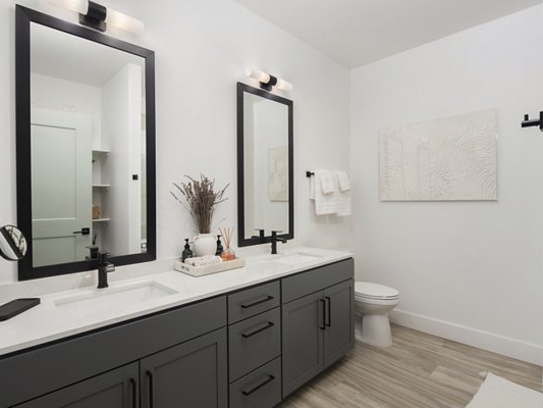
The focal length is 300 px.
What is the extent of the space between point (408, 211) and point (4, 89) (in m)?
2.97

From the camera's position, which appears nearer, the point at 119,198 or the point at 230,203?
the point at 119,198

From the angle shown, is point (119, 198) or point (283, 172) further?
point (283, 172)

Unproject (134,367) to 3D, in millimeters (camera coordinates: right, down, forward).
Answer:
(-503, 603, 1109)

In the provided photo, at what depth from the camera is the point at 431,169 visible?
2.69 metres

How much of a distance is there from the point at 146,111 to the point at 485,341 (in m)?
3.06

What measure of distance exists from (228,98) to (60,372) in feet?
5.80

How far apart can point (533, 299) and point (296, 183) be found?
6.68ft

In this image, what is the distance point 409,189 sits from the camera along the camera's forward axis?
2834 mm

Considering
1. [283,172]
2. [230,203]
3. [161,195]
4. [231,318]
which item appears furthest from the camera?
[283,172]

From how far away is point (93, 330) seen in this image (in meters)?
1.02

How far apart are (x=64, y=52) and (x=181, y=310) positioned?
133 cm

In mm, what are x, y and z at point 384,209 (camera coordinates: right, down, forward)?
(1159, 57, 3023)

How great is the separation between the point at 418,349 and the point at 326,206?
1.41 meters

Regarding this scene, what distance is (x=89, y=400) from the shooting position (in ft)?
3.32

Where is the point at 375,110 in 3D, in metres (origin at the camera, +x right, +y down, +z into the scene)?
(1.08, -0.97, 3.08)

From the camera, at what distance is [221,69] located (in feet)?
6.79

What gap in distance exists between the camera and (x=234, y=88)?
2155mm

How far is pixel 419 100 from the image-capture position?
278 centimetres

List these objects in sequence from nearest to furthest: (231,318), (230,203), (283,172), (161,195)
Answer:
(231,318)
(161,195)
(230,203)
(283,172)

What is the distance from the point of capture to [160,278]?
160 cm

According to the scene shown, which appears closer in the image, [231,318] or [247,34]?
[231,318]

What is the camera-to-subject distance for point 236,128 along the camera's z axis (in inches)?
85.2
